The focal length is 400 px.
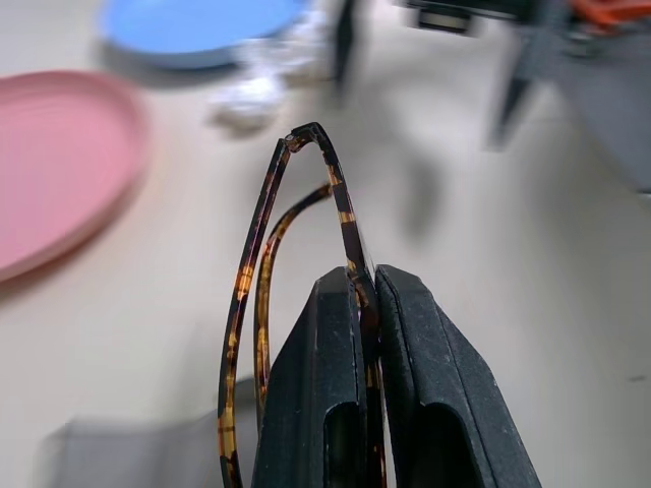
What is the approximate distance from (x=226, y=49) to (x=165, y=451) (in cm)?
28.2

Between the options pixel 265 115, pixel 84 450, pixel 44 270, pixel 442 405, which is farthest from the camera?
pixel 265 115

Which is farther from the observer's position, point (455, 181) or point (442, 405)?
point (455, 181)

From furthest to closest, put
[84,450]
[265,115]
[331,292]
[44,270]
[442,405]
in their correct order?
[265,115], [44,270], [84,450], [331,292], [442,405]

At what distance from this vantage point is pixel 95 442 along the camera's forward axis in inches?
6.56

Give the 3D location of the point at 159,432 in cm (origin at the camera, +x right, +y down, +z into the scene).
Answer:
(-7.1, 7.9, 16.7)

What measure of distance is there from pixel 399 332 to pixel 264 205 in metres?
0.070

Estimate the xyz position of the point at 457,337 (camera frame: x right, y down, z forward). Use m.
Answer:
(0.023, 0.016, 0.071)

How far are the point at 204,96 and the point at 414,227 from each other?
0.197 metres

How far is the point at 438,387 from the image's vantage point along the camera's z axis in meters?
0.062

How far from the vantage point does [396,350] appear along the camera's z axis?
70mm

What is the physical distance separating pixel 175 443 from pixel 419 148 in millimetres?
209

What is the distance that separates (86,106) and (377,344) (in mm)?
324

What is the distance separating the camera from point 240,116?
27.9 cm

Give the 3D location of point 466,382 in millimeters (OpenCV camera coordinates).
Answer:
(22, 22, 64)

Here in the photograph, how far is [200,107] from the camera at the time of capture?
0.299 metres

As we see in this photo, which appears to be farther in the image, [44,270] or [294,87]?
[294,87]

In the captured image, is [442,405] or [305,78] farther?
[305,78]

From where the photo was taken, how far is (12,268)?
20.6cm

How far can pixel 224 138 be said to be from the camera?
0.910 feet

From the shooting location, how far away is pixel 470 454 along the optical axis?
0.055 meters

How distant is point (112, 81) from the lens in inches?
11.61
